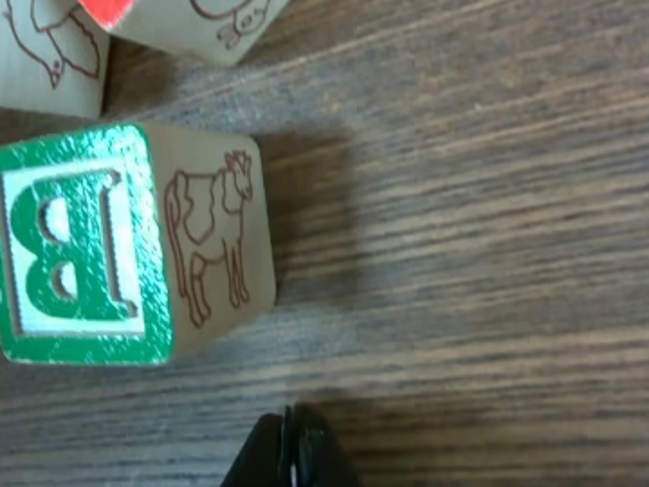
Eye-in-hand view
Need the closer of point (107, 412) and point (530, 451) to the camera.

Point (530, 451).

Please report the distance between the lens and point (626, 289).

8.0cm.

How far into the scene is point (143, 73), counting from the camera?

10.1cm.

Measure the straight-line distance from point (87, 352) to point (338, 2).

6.2cm.

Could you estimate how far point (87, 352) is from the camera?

7.5cm.

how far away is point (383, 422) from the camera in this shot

9.3cm.

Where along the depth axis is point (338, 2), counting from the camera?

8.8cm.

